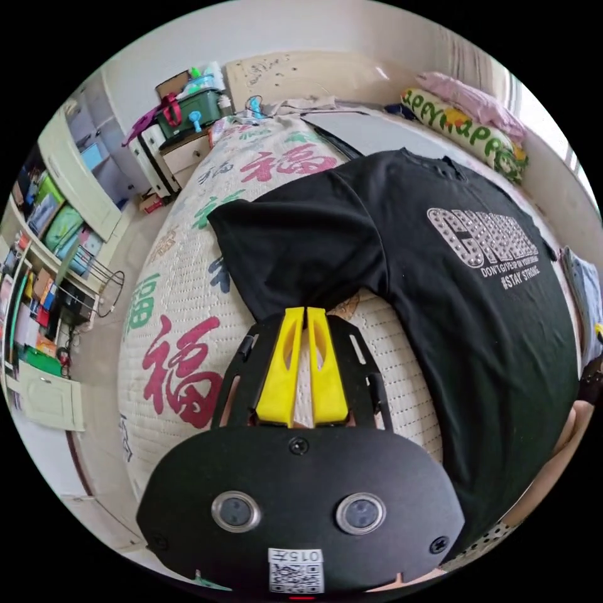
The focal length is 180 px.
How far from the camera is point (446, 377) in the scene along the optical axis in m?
0.132

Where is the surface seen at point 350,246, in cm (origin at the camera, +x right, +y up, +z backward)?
(5.3, 7.0, -19.4)

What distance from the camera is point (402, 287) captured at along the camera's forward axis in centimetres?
17.1

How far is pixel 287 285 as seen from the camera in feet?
0.627

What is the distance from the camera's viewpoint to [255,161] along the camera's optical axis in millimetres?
364

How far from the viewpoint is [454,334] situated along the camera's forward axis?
5.65 inches

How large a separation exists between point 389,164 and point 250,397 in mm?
437

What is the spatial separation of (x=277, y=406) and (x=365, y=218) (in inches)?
9.02

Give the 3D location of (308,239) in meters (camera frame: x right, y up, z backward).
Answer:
(0.003, 0.084, -0.209)

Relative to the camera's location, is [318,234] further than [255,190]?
No

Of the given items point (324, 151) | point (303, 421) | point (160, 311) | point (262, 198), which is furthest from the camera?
point (324, 151)

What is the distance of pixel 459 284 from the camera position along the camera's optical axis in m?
0.161

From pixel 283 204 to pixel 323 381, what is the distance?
0.238 meters

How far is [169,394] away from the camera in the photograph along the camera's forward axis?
148 mm

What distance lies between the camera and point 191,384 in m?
0.153

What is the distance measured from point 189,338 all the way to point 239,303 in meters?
0.072

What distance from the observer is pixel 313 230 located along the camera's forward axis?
0.212 metres

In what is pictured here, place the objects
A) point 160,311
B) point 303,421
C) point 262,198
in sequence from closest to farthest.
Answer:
point 303,421
point 160,311
point 262,198

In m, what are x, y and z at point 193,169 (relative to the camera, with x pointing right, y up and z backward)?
(-0.878, 1.073, -0.956)

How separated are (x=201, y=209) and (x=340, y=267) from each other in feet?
1.018

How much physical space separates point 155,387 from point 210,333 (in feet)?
0.334

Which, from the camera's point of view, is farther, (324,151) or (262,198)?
(324,151)
